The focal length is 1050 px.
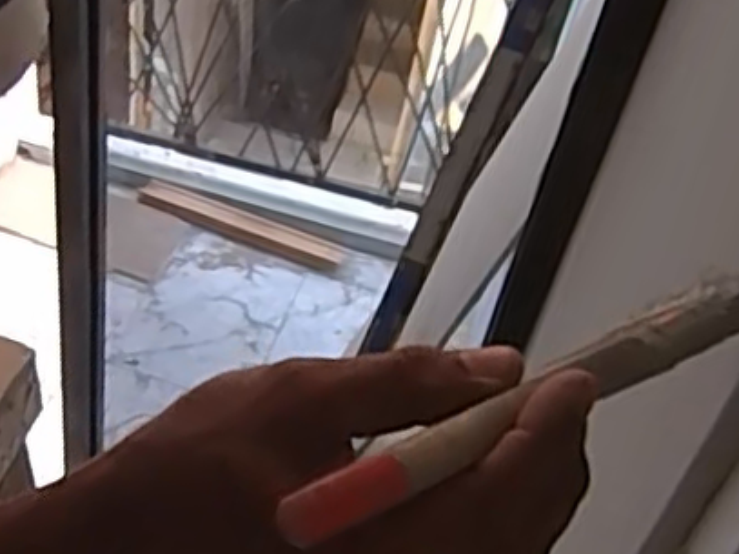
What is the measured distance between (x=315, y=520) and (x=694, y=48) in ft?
1.887

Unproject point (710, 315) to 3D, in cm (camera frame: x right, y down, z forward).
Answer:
(9.5, 1.1, 32.7)

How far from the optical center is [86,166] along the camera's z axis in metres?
1.173

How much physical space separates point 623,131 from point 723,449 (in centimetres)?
41.4

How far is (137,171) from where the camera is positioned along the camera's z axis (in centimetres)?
271.7

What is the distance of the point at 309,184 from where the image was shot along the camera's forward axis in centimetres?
274.9

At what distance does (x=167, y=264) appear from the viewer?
8.218ft

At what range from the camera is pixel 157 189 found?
269.3 cm

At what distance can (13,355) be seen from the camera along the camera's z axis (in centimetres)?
88.8

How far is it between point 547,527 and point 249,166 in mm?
2496

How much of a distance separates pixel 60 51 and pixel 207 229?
1.473 metres

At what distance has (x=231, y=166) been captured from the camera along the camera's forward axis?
9.013 feet

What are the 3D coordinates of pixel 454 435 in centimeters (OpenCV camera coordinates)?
(2.0, 4.0, 27.6)

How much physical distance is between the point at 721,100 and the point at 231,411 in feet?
1.721

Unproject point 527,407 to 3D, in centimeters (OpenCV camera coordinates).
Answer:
(3.9, 3.4, 28.5)

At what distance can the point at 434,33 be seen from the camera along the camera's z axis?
7.936ft

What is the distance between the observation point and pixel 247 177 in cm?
272.8
